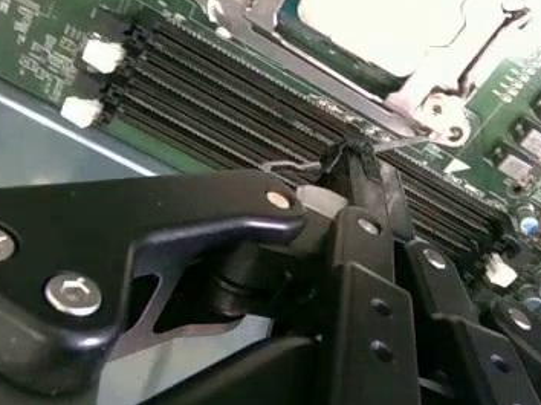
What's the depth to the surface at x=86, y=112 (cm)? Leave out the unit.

18.9

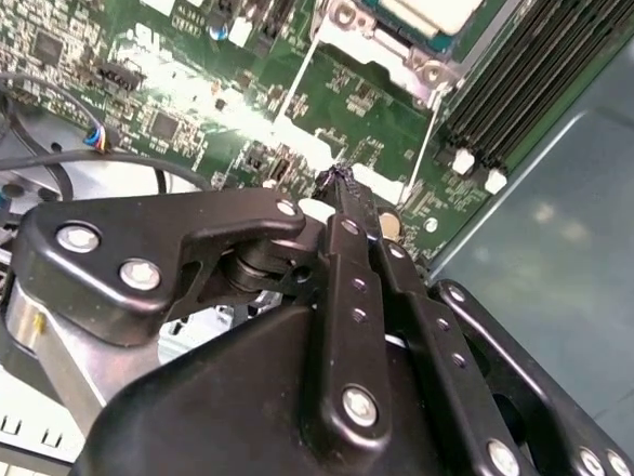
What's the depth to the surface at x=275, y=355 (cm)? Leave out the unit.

7.6

